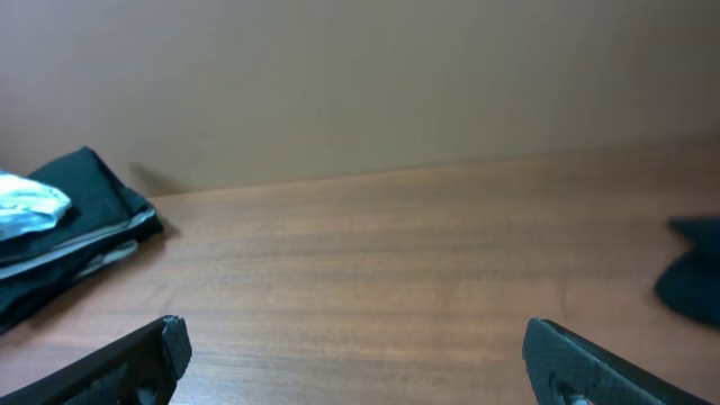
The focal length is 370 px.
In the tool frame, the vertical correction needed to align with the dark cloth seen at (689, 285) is 12.7 cm down.
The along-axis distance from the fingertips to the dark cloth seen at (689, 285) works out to 18.8 cm.
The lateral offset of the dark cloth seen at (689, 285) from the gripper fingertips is 29.0 cm right.
